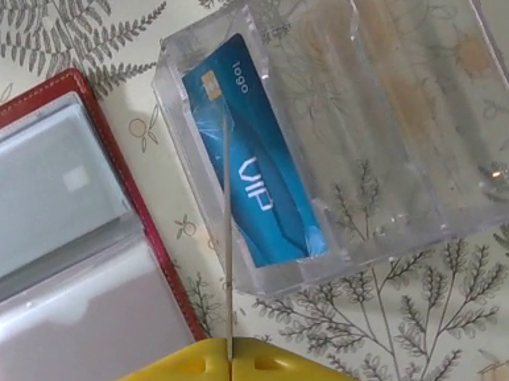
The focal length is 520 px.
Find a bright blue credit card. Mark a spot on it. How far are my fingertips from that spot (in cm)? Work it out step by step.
Where the fingertips would meet: at (229, 364), depth ≈ 9.3 cm
Bright blue credit card: at (276, 220), depth ≈ 19.6 cm
Ahead = object depth - fingertip depth = 19.6 - 9.3 = 10.3 cm
Right of the fingertips ≈ 1.9 cm
Down from the fingertips ≈ -1.6 cm
Distance = √(ahead² + right² + down²) = √(10.3² + 1.9² + (-1.6)²) = 10.6 cm
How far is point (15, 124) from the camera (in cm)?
23.9
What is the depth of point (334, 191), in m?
0.225
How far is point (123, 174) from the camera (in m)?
0.237
